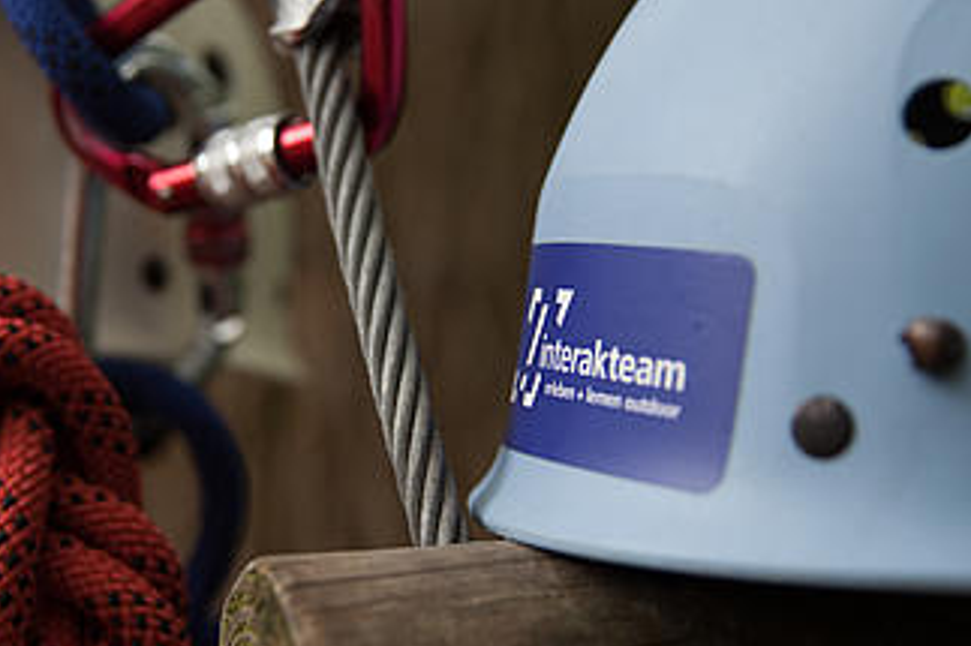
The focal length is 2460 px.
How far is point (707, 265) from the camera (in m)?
0.474
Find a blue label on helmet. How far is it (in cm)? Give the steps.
Pixel: (632, 362)
Edges: (587, 467), (680, 250)
Size in the image = sqrt((680 - 587)^2 + (467 - 250)^2) = 236 px
Actual size ≈ 4.6 cm
Distance from the camera = focal length * actual size / size in the image = 2460 * 4.6 / 236 = 47.9 cm
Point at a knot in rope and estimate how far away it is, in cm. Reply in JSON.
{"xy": [49, 587], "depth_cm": 54.1}
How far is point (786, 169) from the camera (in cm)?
46.8
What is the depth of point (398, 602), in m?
0.442
